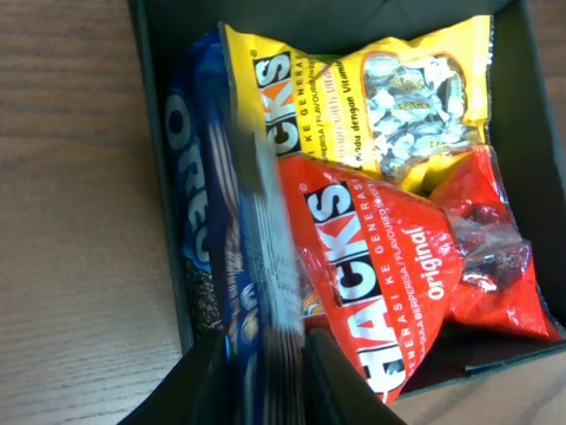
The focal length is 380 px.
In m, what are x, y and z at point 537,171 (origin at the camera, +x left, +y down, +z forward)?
(-0.136, -0.022, 0.212)

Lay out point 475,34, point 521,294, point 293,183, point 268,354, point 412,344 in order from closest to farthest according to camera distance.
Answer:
point 268,354 → point 412,344 → point 293,183 → point 521,294 → point 475,34

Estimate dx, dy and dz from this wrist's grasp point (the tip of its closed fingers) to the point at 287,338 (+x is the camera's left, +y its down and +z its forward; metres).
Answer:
(-0.007, -0.001, 0.005)

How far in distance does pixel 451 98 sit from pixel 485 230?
0.246 ft

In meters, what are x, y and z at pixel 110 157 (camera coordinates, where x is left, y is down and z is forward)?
(0.099, -0.032, 0.214)

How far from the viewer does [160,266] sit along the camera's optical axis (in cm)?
21.5

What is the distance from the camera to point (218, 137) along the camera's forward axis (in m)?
0.163

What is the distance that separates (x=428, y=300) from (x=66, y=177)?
7.62 inches

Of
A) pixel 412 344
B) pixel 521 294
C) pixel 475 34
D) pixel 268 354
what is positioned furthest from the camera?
pixel 475 34

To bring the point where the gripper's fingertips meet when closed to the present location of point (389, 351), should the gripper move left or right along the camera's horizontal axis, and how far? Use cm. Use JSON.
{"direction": "right", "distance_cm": 4.8}

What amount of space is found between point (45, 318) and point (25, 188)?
71 millimetres

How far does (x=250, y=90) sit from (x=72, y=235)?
0.125 meters

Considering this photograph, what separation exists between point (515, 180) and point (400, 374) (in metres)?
0.137

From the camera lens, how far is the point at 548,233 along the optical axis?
210 millimetres

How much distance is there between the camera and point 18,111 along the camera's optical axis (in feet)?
0.668

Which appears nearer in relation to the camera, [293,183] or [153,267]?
[293,183]

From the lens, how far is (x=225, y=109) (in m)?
0.168

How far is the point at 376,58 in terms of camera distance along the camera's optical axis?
0.666 feet

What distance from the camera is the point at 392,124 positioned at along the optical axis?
0.200 meters

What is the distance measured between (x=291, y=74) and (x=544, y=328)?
17.5 cm

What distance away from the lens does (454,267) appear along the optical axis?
158 mm

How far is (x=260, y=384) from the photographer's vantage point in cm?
9.2

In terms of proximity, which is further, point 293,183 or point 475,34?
point 475,34

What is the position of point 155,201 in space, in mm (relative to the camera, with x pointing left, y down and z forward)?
(74, -7, 218)

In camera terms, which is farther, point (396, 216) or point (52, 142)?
point (52, 142)

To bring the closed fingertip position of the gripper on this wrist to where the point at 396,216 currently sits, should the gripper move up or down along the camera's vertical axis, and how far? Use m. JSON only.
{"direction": "up", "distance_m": 0.032}

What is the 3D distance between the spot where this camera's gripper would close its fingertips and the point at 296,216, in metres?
0.083
